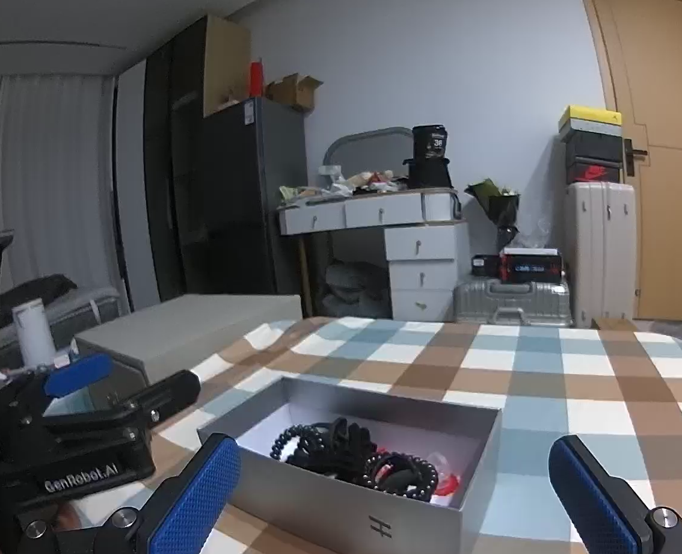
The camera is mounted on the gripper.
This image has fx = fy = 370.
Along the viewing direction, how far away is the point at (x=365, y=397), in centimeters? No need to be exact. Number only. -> 26
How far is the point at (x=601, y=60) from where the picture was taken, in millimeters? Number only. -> 1459
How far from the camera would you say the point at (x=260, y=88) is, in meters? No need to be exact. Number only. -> 2.31
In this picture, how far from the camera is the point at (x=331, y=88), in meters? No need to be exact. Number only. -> 2.27
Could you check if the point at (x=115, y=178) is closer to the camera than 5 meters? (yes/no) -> Yes
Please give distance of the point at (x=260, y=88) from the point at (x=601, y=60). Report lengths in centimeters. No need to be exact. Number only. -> 215
